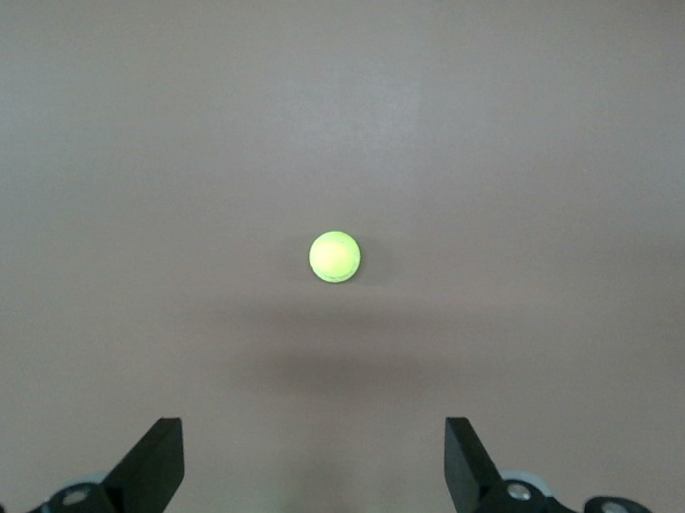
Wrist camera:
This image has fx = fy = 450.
The distance from the camera to the ball seen at x=335, y=257 is 0.564 meters.
Judging by eye, point x=45, y=62 is 0.570 meters from the camera.
Judging by eye, point x=199, y=428 is 0.635 meters from the camera.
The image puts point x=509, y=323 at a depth of 0.599 meters.
The real-world distance between the ball seen at x=335, y=257 and point x=72, y=40 is approximately 0.434 meters.
Point x=414, y=161 lies at roughly 0.573 meters from the camera.
The range from the camera to point x=72, y=40 is 0.565 meters.
